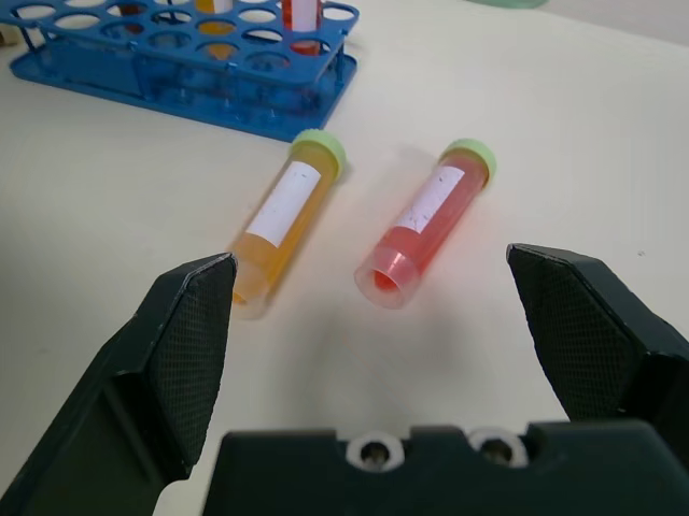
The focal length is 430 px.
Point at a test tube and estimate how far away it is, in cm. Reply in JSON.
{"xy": [389, 276], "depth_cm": 19.5}
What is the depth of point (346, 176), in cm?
25.3
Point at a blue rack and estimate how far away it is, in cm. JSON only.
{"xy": [149, 54], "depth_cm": 27.0}
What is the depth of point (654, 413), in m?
0.064
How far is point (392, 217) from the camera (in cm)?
23.3
